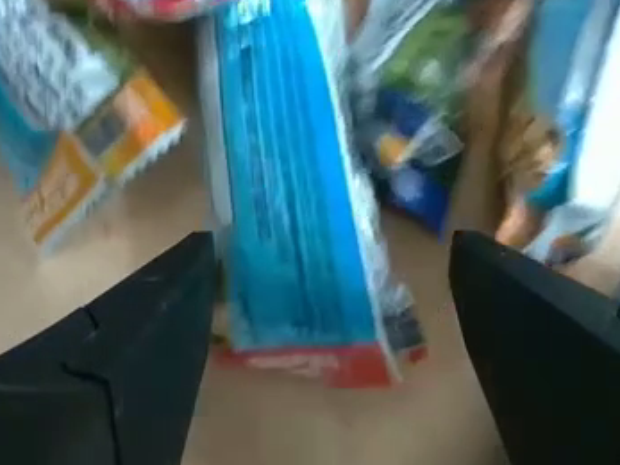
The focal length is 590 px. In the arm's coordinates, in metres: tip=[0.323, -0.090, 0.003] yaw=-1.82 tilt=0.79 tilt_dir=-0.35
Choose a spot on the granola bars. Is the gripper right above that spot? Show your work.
Granola bars: pixel (293, 129)
Where the gripper would land: (347, 261)
Offset right in the picture ≈ -0.012 m
Offset up in the picture ≈ 0.019 m
Picture right, in the arm's axes = (cos(yaw), sin(yaw)) = (cos(-1.82), sin(-1.82)) = (-0.247, -0.969)
Picture up, in the arm's axes = (-sin(yaw), cos(yaw)) = (0.969, -0.247)
Move = offset right × picture right + offset up × picture up = -0.012 × (-0.247, -0.969) + 0.019 × (0.969, -0.247) = (0.021, 0.007) m
New position = tip + move = (0.323, -0.090) + (0.021, 0.007) = (0.344, -0.083) m
Length of the move = √(0.021² + 0.007²) = 0.022 m
Lined up (within 0.02 m)? 0.022 ≥ 0.02, so no
